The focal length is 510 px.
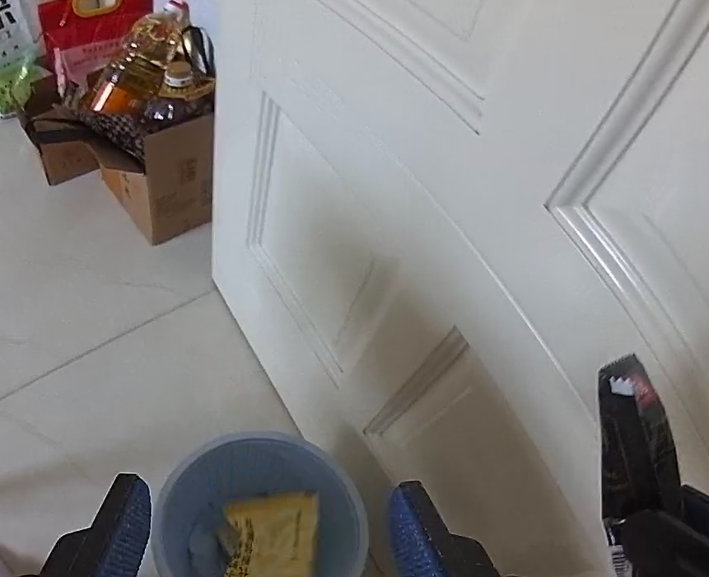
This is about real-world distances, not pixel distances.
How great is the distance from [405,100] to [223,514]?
0.609 meters

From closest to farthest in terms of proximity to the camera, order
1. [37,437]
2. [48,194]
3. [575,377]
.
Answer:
[575,377] < [37,437] < [48,194]

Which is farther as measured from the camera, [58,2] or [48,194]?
[48,194]

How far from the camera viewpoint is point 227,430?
0.811m

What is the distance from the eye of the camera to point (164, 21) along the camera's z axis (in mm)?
777

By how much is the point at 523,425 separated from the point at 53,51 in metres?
1.073

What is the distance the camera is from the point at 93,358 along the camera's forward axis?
0.816 m

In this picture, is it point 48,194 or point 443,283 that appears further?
point 48,194

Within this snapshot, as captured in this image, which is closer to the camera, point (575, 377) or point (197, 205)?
point (575, 377)

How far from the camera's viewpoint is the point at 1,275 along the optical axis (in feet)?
2.796

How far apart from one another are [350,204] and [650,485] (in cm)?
37.7

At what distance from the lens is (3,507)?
0.629m

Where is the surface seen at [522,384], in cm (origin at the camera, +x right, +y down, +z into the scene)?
(12.2, 6.5, 34.9)

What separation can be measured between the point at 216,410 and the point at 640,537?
2.593ft

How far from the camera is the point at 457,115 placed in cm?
31.2

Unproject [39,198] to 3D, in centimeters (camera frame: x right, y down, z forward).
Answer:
(-69.0, -22.6, 97.3)

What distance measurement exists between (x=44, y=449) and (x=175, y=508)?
0.356 m

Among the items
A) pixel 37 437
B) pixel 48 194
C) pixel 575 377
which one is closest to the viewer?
pixel 575 377

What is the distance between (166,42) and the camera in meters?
0.783

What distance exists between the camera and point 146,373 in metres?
0.828

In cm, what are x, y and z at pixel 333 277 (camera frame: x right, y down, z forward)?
(-2.2, -1.2, 54.8)

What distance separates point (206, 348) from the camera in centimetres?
88.2

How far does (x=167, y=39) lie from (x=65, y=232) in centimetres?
45.8
